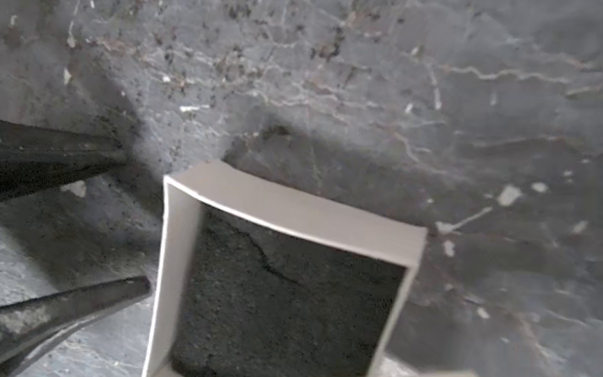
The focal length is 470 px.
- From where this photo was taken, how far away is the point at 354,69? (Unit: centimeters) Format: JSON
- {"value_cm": 14.5}
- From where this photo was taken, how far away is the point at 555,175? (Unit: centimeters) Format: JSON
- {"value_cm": 13.2}
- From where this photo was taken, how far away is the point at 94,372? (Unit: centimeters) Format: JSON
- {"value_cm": 19.5}
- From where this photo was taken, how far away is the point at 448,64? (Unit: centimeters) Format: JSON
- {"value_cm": 13.7}
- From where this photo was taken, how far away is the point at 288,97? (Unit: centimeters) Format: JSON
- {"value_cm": 15.2}
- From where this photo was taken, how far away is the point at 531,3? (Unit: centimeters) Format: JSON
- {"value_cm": 13.0}
